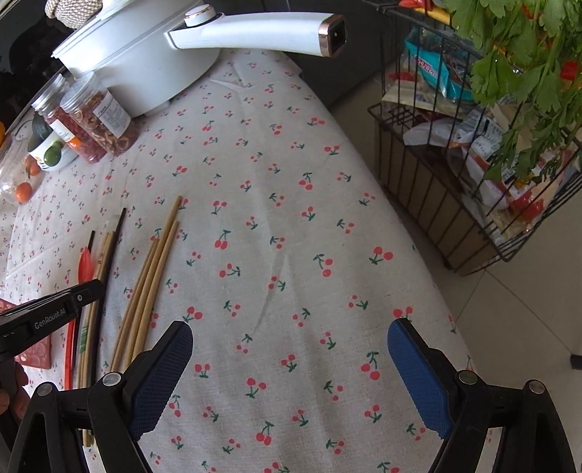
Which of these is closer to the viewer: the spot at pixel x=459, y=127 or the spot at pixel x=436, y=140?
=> spot at pixel x=459, y=127
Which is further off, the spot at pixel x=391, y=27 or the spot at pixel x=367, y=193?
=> spot at pixel x=391, y=27
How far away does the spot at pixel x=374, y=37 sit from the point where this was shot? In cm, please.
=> 56.5
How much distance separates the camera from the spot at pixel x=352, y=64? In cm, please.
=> 59.6
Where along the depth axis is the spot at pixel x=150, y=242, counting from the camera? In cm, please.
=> 23.9
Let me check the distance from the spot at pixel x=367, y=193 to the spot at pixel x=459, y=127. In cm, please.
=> 15.0
